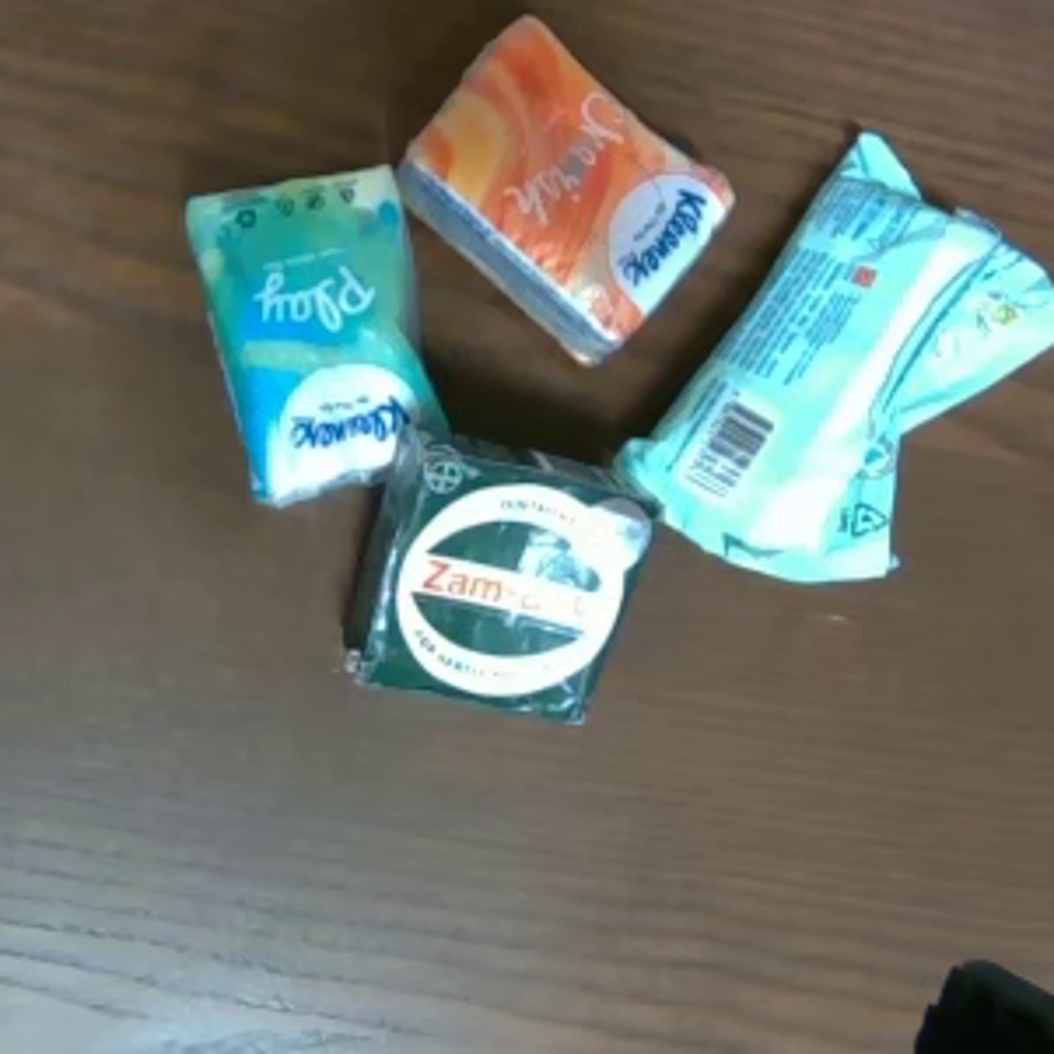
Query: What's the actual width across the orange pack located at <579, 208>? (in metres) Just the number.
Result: 0.072
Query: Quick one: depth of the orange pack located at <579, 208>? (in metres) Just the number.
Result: 0.283
